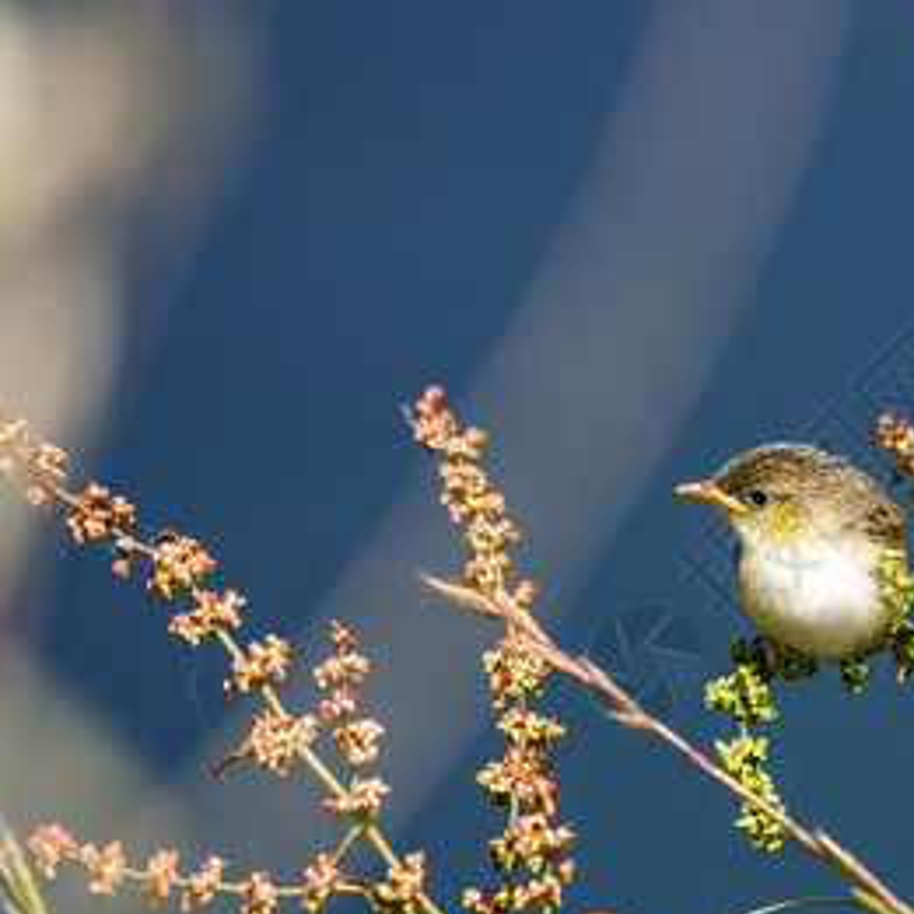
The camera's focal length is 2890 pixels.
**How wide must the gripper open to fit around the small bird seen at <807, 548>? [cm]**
4.3 cm wide.

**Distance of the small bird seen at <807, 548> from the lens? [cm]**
Its depth is about 68.9 cm.

